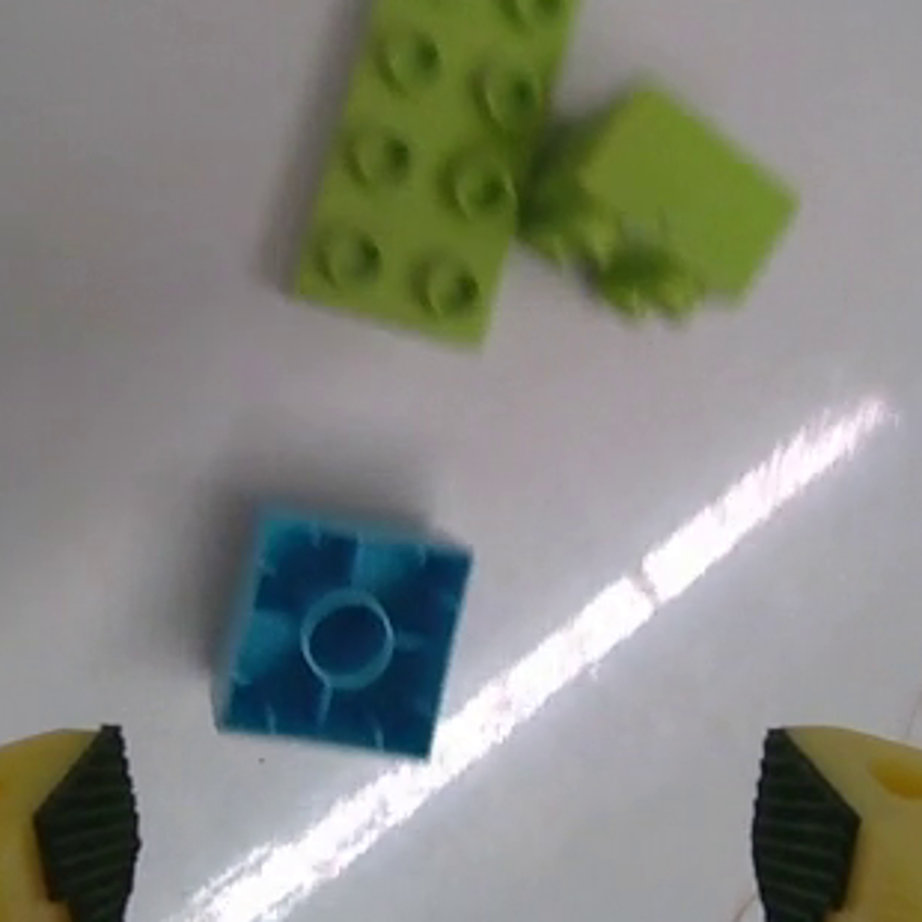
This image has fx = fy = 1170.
depth reading for the lime green brick at (468, 28) = 18.3 cm
the blue brick at (343, 629) measured width = 3.2 cm
